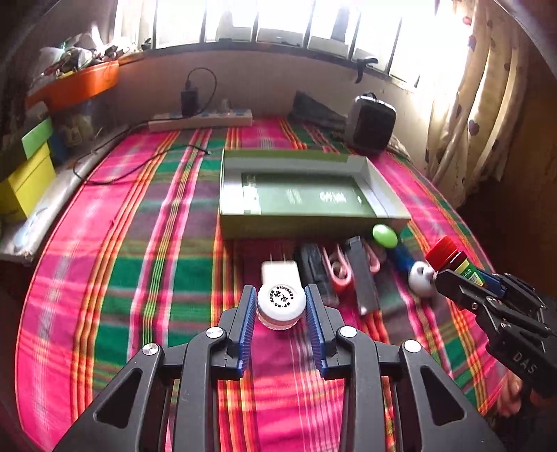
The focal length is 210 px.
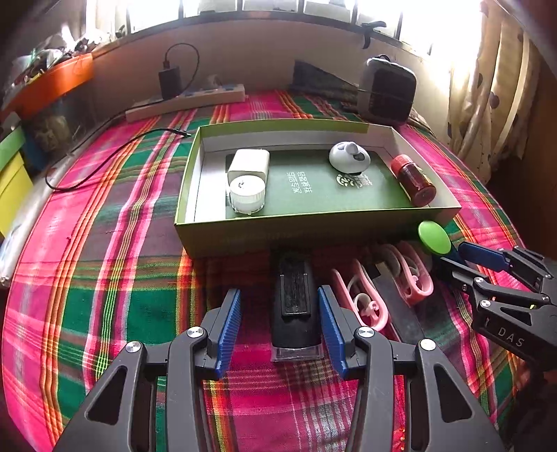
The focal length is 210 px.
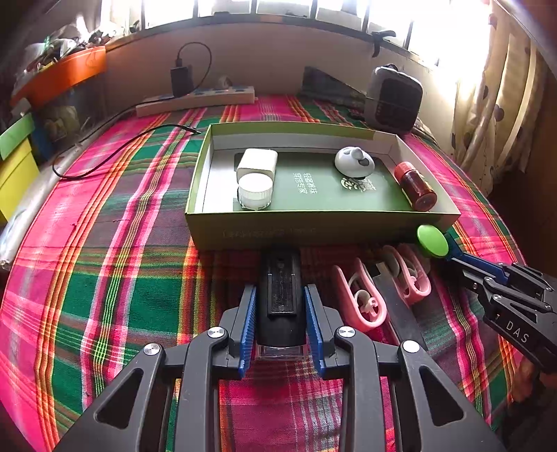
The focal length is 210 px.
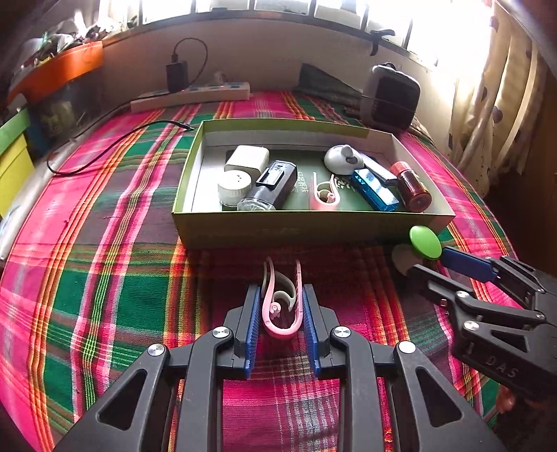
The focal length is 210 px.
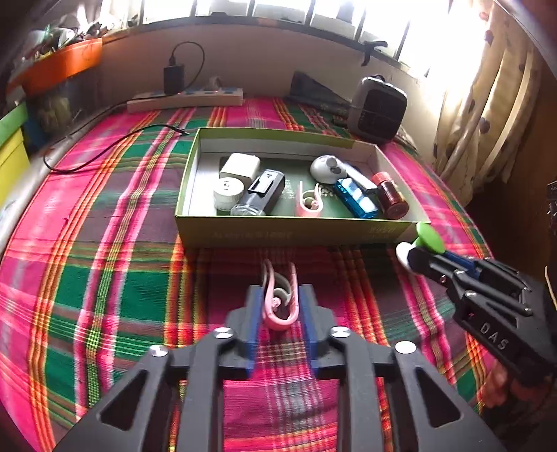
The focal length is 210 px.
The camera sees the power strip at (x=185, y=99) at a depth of 13 inches.
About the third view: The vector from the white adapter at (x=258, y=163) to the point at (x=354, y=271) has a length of 5 inches.
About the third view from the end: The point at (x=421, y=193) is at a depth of 7 inches.
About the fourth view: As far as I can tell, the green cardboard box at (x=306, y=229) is 5 inches from the camera.
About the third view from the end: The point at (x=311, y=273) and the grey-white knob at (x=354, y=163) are 5 inches apart.
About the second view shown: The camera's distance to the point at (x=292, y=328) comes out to 4 inches.
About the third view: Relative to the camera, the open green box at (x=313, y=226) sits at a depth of 5 inches.
